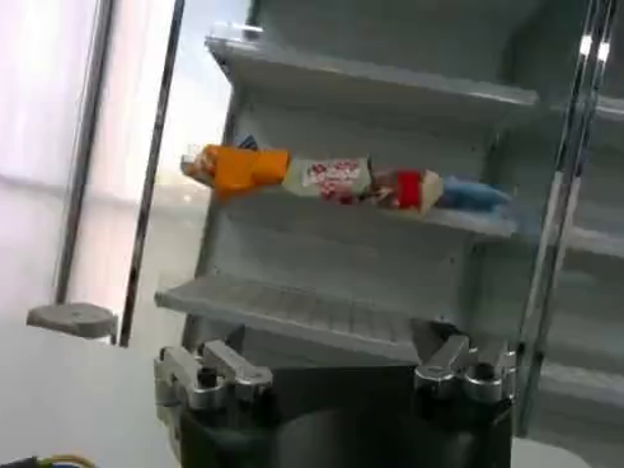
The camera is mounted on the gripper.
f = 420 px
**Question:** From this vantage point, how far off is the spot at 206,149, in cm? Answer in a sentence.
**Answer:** The distance from the camera to the spot at 206,149 is 110.3 centimetres.

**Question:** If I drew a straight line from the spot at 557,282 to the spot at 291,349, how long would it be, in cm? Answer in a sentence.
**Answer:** Measured point to point, the spot at 557,282 and the spot at 291,349 are 84.4 centimetres apart.

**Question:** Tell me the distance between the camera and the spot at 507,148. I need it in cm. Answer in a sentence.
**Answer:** Relative to the camera, the spot at 507,148 sits at a depth of 130.0 centimetres.

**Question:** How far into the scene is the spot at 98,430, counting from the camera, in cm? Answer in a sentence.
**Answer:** From the lens, the spot at 98,430 is about 38.5 centimetres away.

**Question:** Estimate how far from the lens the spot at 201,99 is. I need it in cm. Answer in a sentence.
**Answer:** The spot at 201,99 has a depth from the camera of 170.7 centimetres.

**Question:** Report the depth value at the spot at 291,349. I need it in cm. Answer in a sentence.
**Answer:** From the viewpoint of this photo, the spot at 291,349 is 142.3 centimetres away.

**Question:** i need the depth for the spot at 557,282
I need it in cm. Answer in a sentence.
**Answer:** From where the picture was taken, the spot at 557,282 is about 91.7 centimetres away.

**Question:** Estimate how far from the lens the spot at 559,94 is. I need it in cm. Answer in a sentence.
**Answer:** The distance from the camera to the spot at 559,94 comes out to 97.1 centimetres.

